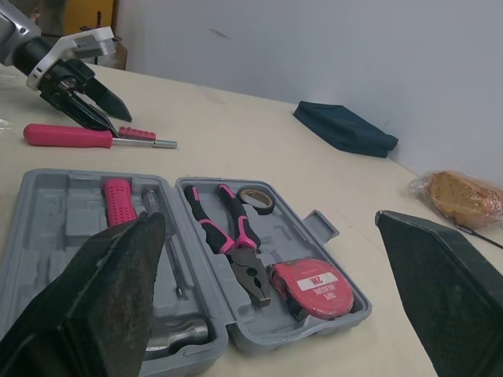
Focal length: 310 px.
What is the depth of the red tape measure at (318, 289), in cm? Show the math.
True size ≈ 6.2 cm
Opposite edges: (276, 289), (351, 289)
Size in the image = 351 − 276 = 75 px
Depth = focal length × true size ÷ size in the image = 310 × 6.2 ÷ 75 = 25.6 cm
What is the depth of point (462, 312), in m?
0.061
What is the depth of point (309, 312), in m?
0.224
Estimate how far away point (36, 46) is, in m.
0.364
